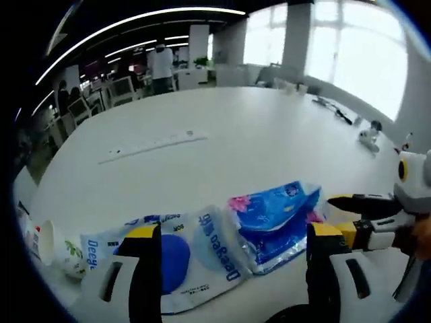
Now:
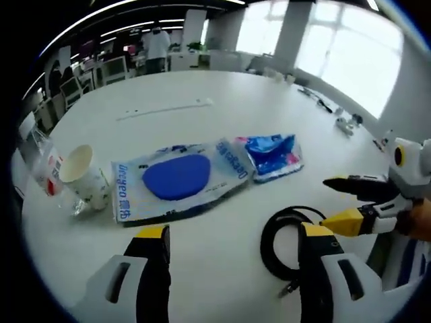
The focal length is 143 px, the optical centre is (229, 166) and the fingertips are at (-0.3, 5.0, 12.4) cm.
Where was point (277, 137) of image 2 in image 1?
[295, 188]
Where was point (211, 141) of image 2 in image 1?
[194, 210]
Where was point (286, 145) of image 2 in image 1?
[308, 203]
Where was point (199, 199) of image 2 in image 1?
[171, 304]
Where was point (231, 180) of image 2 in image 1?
[217, 281]
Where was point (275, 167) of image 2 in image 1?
[288, 244]
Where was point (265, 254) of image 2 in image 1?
out of view
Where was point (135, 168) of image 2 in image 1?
[104, 245]
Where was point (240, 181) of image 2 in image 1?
[228, 285]
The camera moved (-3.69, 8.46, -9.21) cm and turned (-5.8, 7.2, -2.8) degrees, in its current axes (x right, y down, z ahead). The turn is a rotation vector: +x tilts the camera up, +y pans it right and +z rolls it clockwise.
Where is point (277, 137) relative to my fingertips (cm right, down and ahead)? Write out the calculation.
In image 1: (295, 188)
Lens distortion: too large to triangulate
Depth ≈ 32.4 cm
Right of the camera ≈ 11.6 cm
Down from the camera ≈ -6.8 cm
From the fingertips = (right, down, depth) - fingertips = (11.6, -6.8, 32.4) - (-0.3, 5.0, 12.4) = (11.9, -11.8, 20.0) cm
Would the fingertips close on that exact spot? no
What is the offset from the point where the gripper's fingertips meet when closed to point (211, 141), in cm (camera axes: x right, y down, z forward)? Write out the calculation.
In image 1: (194, 210)
Lens distortion: small
Corrected for the turn = (194, 210) rotated by (5.8, -7.2, 2.8) degrees = (174, 194)
Disparity in y = 194 - 141 = 53 px
Pixels from centre = 194 - 166 = 28 px
Depth = (focal length * move down - pixels from centre * move ahead) / disparity = (143 * 8.46 - 28 * (-9.21)) / 53 = (1209.78 - (-257.88)) / 53 = 1467.66 / 53 = 27.7 cm
Right of the camera = (x - centre x) * depth / focal length = (211 - 229) * 27.7 / 143 = -3.5 cm
Down from the camera = (y - centre y) * depth / focal length = (141 - 166) * 27.7 / 143 = -4.8 cm
From the fingertips = (right, down, depth) - fingertips = (-3.5, -4.8, 27.7) - (-0.3, 5.0, 12.4) = (-3.2, -9.8, 15.3) cm
Would the fingertips close on that exact spot? no
